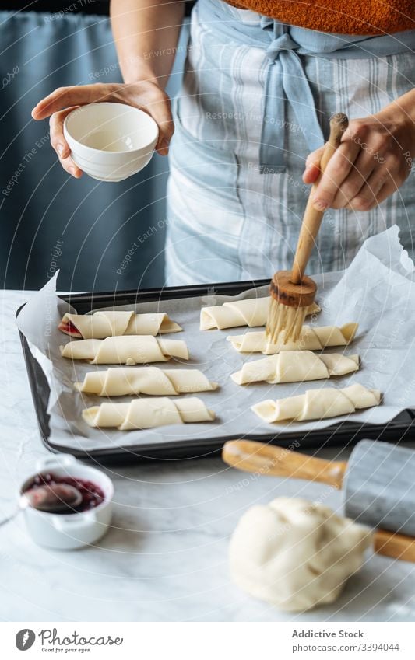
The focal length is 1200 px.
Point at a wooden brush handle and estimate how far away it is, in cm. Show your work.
Position in the image: (311, 211)
Edge pixels: (293, 283), (340, 112)
Span in pixels = sqrt((340 - 293)^2 + (283 - 112)^2) = 177 px
Actual span: about 15.8 cm
Depth = focal length * actual span / span in pixels = 1200 * 15.8 / 177 = 107.1 cm
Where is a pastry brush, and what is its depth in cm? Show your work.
Position in the image: (296, 281)
Edge pixels: (274, 343), (339, 113)
Span in pixels = sqrt((339 - 274)^2 + (343 - 113)^2) = 239 px
Actual span: about 22.1 cm
Depth = focal length * actual span / span in pixels = 1200 * 22.1 / 239 = 111.0 cm
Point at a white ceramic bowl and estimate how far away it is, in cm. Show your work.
Position in the image: (72, 522)
Edge pixels: (62, 549), (78, 461)
Span in pixels = sqrt((78 - 62)^2 + (549 - 461)^2) = 89 px
Actual span: about 6.7 cm
Depth = focal length * actual span / span in pixels = 1200 * 6.7 / 89 = 90.3 cm
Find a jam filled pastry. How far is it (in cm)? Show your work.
Position in the image: (144, 381)
Edge pixels: (74, 384), (216, 382)
Span in pixels = sqrt((216 - 74)^2 + (384 - 382)^2) = 142 px
Actual span: about 12.7 cm
Depth = focal length * actual span / span in pixels = 1200 * 12.7 / 142 = 107.3 cm
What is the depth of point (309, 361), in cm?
111.5
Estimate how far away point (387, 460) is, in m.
0.922
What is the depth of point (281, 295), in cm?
110.8
